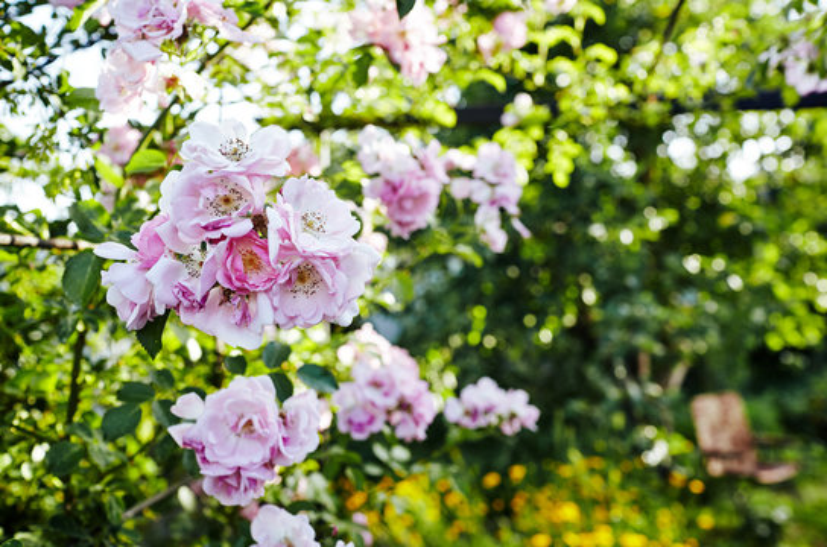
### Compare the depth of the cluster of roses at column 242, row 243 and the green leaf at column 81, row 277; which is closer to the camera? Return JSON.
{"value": "cluster of roses"}

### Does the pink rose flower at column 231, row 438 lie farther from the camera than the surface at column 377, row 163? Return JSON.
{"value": false}

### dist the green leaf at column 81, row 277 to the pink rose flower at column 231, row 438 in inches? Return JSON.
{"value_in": 5.3}

